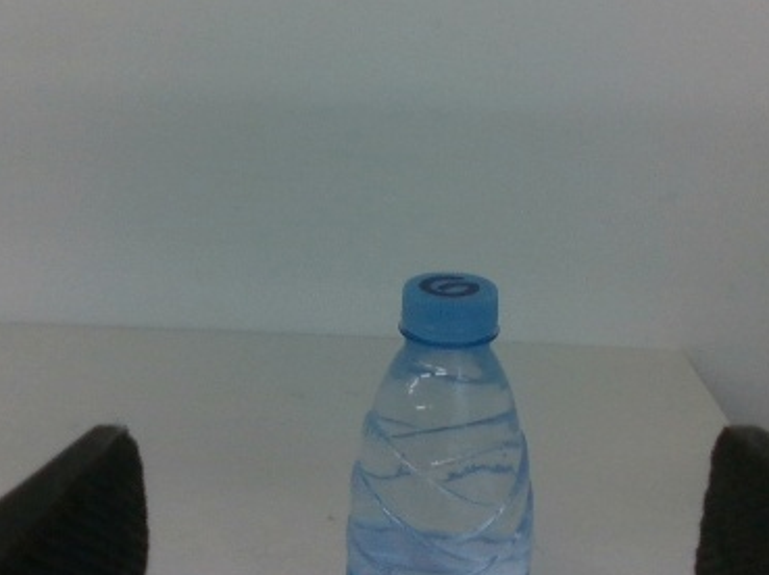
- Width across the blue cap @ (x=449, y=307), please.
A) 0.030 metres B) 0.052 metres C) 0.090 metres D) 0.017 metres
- A
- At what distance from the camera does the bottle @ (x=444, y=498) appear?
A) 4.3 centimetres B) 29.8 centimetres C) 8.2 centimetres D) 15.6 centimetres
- B
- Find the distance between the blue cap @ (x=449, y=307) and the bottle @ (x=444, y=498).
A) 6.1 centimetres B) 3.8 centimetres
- A
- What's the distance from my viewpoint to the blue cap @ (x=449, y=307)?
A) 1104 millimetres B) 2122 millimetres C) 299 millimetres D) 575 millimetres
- C
